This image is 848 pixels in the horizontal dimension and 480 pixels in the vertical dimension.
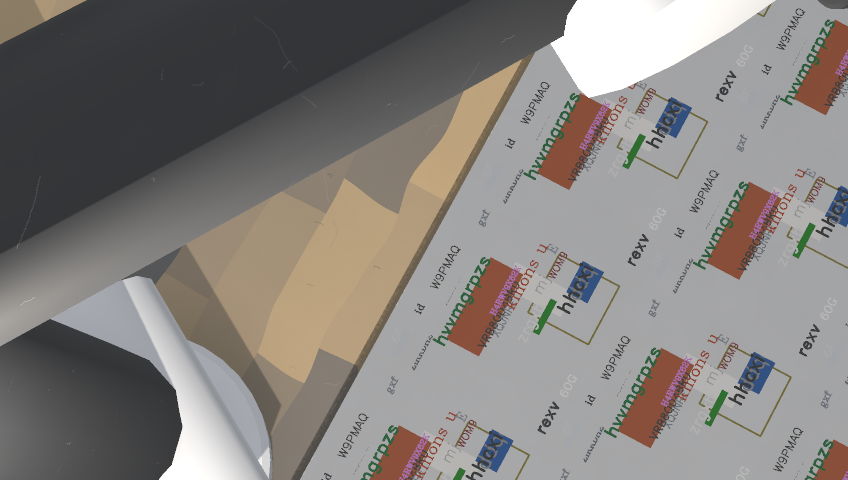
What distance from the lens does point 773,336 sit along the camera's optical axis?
2402 millimetres

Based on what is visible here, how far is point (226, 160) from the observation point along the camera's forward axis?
0.808 meters

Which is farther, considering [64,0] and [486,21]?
[64,0]

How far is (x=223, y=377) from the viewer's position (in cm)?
141.8

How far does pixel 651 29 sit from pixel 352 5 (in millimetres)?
101

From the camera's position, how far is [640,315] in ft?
7.888

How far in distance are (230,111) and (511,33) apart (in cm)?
9.8

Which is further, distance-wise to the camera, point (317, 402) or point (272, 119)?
point (317, 402)

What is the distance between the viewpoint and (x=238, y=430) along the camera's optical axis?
1.297m

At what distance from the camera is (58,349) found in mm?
1038

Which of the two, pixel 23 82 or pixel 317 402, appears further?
pixel 317 402

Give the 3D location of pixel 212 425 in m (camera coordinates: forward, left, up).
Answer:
(1.272, 0.099, -0.087)

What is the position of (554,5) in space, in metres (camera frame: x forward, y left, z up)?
(0.850, -0.041, 0.073)

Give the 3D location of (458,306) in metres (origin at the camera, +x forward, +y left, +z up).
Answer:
(2.405, -0.031, -0.059)

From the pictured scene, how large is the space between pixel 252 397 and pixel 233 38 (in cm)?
63.1

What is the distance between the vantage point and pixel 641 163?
2431 millimetres

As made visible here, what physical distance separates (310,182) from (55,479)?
43.3 cm

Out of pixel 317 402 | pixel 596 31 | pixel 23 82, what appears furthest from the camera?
pixel 317 402

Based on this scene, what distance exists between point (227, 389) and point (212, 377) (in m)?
0.010

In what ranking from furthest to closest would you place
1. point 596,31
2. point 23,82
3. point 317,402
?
point 317,402, point 596,31, point 23,82

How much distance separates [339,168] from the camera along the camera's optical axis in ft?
4.842

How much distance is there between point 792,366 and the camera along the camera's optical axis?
7.863 ft

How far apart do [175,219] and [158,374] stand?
1.489 ft
